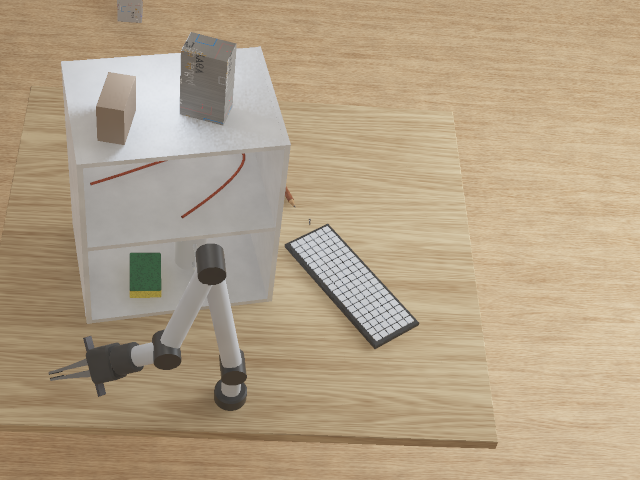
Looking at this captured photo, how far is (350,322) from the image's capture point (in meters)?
2.824

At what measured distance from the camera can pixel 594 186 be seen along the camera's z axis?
4.123 meters

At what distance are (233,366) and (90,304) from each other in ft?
1.261

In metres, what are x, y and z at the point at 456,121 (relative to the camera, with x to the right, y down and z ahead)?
(0.475, -0.413, 4.263)

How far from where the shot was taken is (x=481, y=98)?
435.6cm

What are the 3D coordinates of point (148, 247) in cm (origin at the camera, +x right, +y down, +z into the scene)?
(-40.5, 1.8, 289.3)

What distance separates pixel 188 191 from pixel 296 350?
1.417ft

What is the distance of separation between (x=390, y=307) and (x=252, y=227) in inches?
16.34

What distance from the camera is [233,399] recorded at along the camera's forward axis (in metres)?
2.611

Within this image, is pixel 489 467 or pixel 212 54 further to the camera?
pixel 489 467

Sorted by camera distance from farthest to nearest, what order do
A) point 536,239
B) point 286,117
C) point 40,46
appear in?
point 40,46, point 536,239, point 286,117

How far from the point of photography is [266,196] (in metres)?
2.700

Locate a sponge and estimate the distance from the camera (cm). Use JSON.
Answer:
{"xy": [145, 275], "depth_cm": 279.6}

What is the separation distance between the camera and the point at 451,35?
4.572 m

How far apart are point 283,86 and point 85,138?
1.938 meters

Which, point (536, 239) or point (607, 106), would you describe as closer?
point (536, 239)

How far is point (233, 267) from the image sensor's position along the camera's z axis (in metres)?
2.880

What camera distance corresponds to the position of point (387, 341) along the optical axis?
2.790 metres
